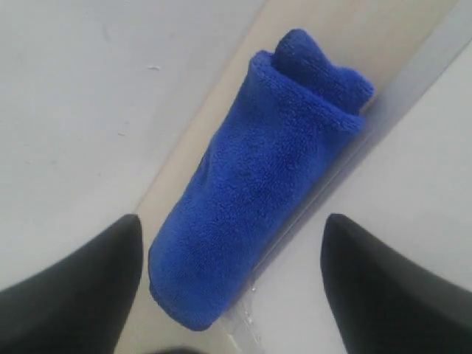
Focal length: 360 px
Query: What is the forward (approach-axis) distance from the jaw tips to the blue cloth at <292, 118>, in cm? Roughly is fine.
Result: 5 cm
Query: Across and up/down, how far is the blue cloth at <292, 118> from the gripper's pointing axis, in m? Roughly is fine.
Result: right by 0.02 m and up by 0.04 m
